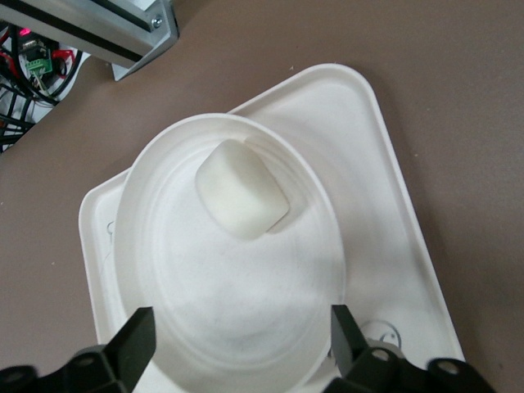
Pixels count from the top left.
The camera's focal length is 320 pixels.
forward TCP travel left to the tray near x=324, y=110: 4.8 centimeters
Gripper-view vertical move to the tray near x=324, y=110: up
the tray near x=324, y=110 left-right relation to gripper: right
